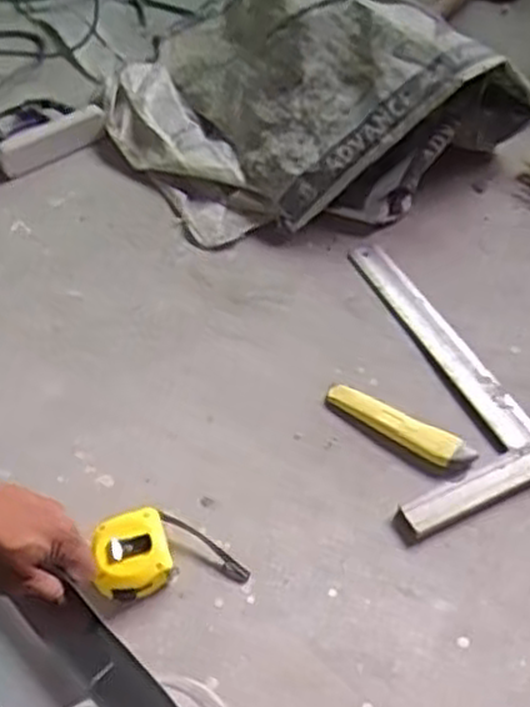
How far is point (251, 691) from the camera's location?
0.66 m

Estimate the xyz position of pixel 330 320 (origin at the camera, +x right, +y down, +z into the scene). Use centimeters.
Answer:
(7.3, -3.7, 92.3)

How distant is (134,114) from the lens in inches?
45.30

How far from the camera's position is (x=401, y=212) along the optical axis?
1023 millimetres

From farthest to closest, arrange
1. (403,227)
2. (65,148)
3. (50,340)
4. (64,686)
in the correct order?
(65,148) → (403,227) → (50,340) → (64,686)

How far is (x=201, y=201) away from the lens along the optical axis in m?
1.05

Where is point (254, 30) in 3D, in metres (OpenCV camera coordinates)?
(-0.014, -0.456, 1.195)

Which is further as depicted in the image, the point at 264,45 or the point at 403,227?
the point at 264,45

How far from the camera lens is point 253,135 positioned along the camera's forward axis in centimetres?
107.3

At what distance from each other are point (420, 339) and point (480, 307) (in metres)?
0.08

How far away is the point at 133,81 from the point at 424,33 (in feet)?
1.35

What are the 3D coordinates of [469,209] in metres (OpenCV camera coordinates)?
(0.256, -0.180, 1.038)

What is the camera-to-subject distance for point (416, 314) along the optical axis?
916 mm

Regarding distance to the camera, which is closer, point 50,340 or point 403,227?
point 50,340

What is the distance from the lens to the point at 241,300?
0.95 meters

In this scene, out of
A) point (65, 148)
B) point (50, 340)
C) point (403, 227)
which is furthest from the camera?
point (65, 148)

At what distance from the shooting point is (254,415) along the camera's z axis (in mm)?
836

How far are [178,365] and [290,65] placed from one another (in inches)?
18.71

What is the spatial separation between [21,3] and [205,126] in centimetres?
50.3

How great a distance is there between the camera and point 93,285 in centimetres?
96.5

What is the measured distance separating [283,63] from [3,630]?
799 mm

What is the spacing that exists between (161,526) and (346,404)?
0.23 metres
